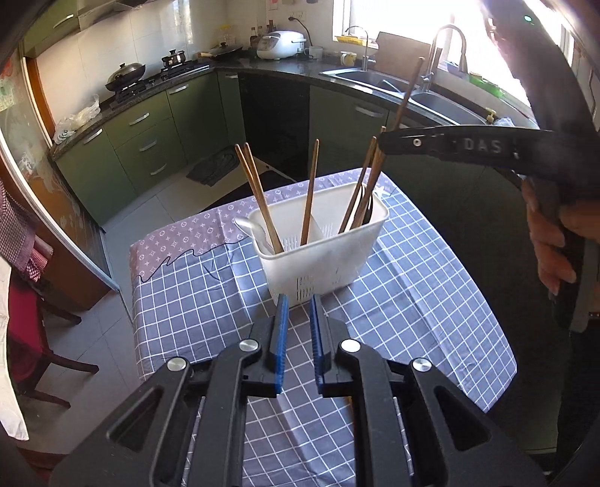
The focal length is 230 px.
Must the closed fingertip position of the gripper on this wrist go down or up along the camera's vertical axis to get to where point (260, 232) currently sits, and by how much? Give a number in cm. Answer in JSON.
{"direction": "up", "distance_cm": 4.8}

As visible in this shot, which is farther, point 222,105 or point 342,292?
point 222,105

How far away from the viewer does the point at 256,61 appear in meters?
1.151

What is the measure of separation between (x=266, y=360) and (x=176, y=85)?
1.705 metres

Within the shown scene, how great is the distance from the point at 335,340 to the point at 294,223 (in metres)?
0.193

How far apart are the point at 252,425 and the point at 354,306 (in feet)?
0.762

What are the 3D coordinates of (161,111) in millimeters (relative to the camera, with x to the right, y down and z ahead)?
(-916, -901, 1150)

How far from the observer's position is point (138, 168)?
50.87 inches

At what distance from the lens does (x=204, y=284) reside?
0.359m

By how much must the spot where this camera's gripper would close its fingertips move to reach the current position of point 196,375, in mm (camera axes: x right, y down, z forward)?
(-37, 13, -62)

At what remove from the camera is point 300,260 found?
22.6cm

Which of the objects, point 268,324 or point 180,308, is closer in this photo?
point 268,324

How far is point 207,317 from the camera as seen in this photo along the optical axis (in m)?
0.327

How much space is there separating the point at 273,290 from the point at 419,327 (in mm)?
236

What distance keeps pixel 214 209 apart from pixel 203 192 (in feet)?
4.112

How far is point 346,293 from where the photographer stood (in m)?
0.350

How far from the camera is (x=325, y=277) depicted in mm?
291

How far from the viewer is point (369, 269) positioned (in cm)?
37.4

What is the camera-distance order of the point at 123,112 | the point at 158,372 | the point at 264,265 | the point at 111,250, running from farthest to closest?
the point at 111,250 > the point at 123,112 > the point at 264,265 > the point at 158,372

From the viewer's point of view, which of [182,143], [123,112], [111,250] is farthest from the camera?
[182,143]

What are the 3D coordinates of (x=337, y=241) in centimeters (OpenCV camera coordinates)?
(3.8, -0.4, 22.2)

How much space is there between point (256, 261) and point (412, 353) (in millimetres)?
294

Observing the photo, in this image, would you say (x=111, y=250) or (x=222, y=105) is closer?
(x=111, y=250)

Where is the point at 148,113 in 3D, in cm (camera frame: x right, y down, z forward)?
(-98.1, -86.6, 109.3)

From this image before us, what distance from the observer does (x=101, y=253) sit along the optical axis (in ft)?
3.630

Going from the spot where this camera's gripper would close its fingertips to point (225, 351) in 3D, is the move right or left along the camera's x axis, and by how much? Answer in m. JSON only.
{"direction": "left", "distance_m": 0.026}

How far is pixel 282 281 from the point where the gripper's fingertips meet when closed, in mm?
121
